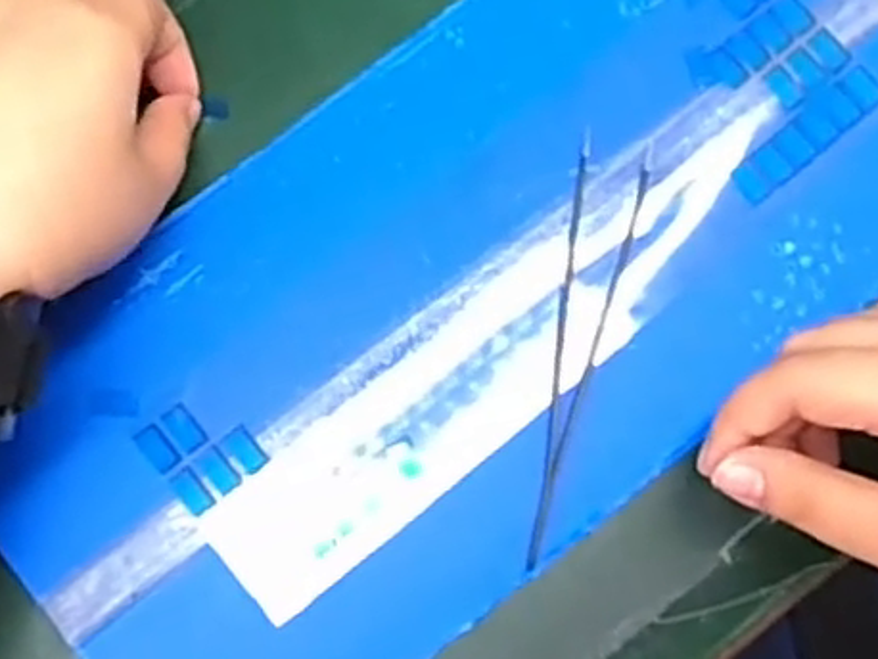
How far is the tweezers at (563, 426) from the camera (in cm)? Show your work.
Edges: (651, 145), (527, 569)
Physical size across the line of sight: about 13.1 cm
Size in the image = sqrt((651 - 527)^2 + (569 - 145)^2) = 442 px
Focal length: about 1200 px
Distance = focal length * physical size / size in the image = 1200 * 13.1 / 442 = 35.6 cm
